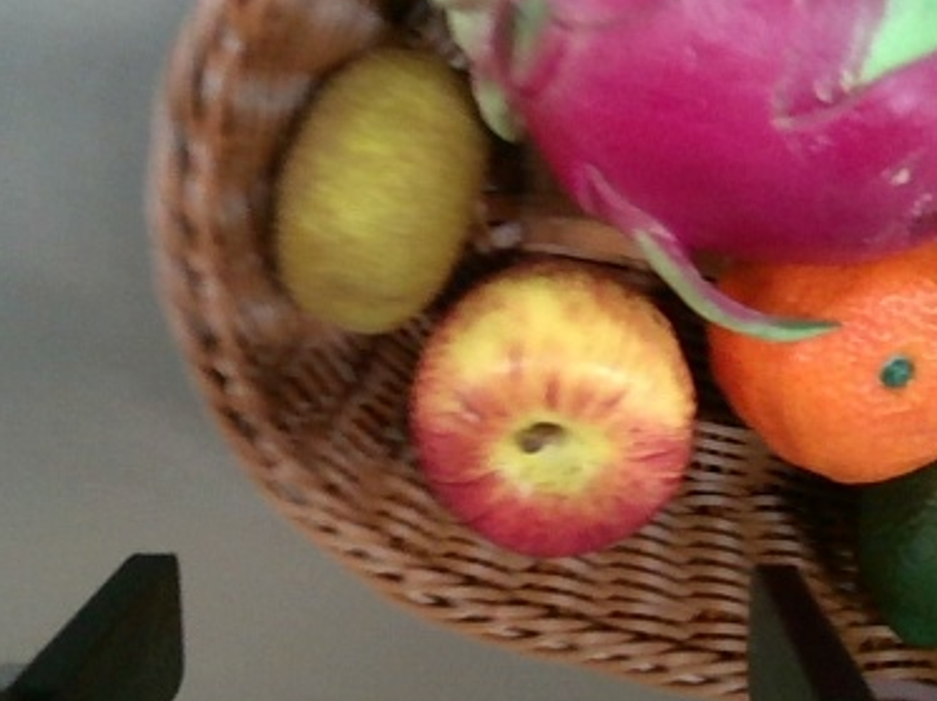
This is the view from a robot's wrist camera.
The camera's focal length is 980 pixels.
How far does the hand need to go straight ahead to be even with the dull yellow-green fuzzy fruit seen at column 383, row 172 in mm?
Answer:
54
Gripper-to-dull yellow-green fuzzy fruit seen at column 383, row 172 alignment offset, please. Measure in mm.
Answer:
left: 21; up: 75
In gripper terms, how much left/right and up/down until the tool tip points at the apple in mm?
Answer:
right: 16; up: 23
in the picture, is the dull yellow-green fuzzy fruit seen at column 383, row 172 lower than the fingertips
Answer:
no
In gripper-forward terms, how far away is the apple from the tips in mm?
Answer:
62
